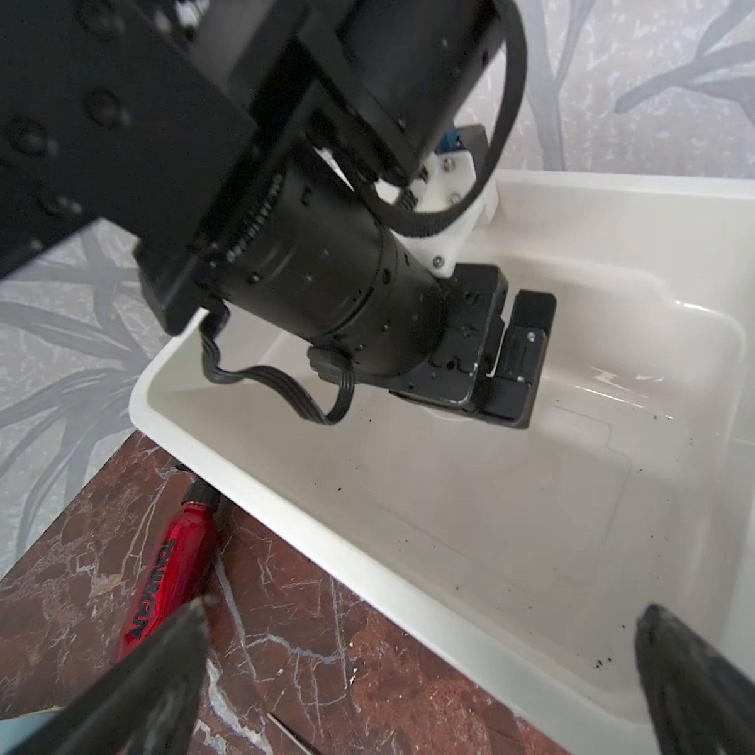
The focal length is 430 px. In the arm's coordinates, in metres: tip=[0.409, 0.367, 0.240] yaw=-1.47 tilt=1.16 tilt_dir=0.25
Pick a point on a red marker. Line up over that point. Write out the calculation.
Red marker: pixel (168, 574)
Where the gripper would land: (467, 658)
Offset right in the picture ~ -0.268 m
Offset up in the picture ~ 0.080 m
Picture right, in the arm's axes = (cos(yaw), sin(yaw)) = (cos(-1.47), sin(-1.47)) = (0.101, -0.995)
Picture up, in the arm's axes = (-sin(yaw), cos(yaw)) = (0.995, 0.101)
Move = offset right * picture right + offset up * picture up = -0.268 * (0.101, -0.995) + 0.080 * (0.995, 0.101) = (0.053, 0.275) m
New position = tip + move = (0.409, 0.367) + (0.053, 0.275) = (0.462, 0.642) m
Distance to move = sqrt(0.053**2 + 0.275**2) = 0.280 m
Lined up before moving (within 0.02 m)? 0.280 >= 0.02, so no
